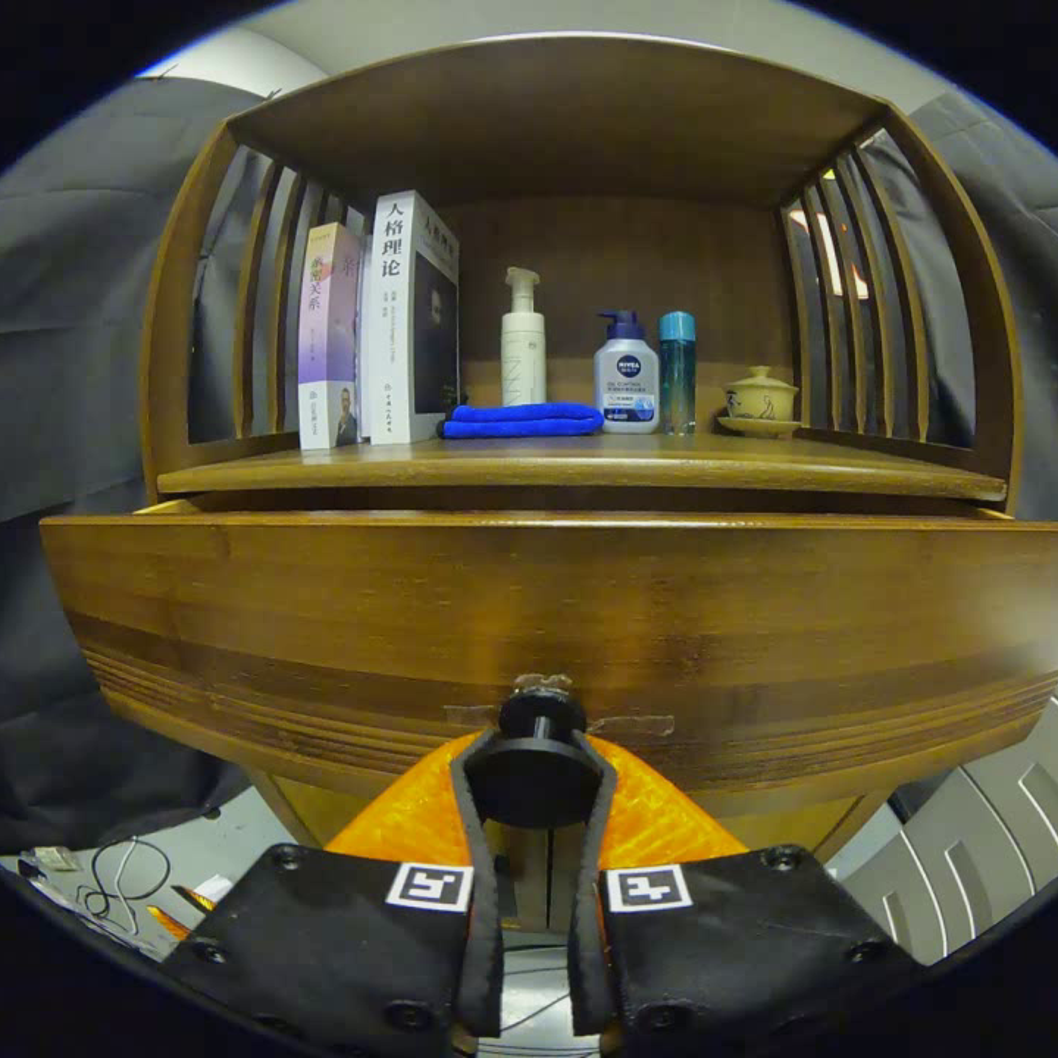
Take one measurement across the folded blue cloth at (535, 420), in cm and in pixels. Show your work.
Physical size ≈ 13.3 cm
Endpoints: (444, 423), (602, 418)
Apparent size = sqrt((602 - 444)^2 + (423 - 418)^2) = 158 px
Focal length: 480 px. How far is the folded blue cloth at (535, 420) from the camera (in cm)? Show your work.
Depth = focal length * physical size / apparent size = 480 * 13.3 / 158 = 40.4 cm
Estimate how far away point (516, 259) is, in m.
0.477
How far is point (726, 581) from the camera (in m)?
0.129
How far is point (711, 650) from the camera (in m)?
0.135
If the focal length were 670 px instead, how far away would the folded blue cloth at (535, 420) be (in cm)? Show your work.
Depth = focal length * physical size / apparent size = 670 * 13.3 / 158 = 56.4 cm
